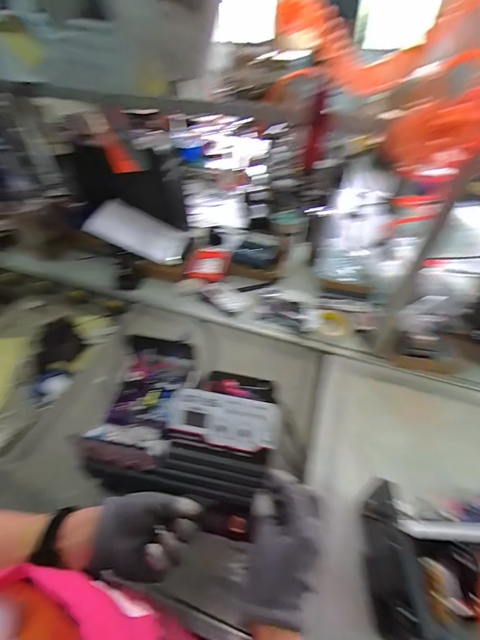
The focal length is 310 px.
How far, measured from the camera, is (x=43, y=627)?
229mm

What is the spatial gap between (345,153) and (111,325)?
121.5 cm

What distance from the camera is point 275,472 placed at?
378mm

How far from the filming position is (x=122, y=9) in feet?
1.65

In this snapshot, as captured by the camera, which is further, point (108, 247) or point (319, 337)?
point (108, 247)

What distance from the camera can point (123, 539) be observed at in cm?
34.0

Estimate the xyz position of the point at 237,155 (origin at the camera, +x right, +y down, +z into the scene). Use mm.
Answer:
(-19, -970, 1802)

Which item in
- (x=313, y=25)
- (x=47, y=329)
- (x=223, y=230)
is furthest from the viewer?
(x=223, y=230)

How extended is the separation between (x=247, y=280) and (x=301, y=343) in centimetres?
30.4

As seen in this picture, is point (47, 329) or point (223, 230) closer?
point (47, 329)

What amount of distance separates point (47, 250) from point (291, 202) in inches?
37.53

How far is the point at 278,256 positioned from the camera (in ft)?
3.62

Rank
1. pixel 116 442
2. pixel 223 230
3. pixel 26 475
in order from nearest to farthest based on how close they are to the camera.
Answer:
1. pixel 116 442
2. pixel 26 475
3. pixel 223 230

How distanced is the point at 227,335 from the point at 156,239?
1.428 feet

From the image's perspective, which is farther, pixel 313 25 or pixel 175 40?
pixel 313 25

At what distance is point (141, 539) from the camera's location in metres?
0.34

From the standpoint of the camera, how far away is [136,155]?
3.106 ft

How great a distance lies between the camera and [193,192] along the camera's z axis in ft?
5.56

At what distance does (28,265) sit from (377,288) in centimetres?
118.7

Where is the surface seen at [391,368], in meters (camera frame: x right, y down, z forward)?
(0.400, 0.126, 0.818)

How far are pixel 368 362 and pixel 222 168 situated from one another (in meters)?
1.42

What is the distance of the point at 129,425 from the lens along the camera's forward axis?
0.55 metres

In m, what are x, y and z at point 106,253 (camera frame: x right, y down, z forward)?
(-0.486, -0.244, 1.112)
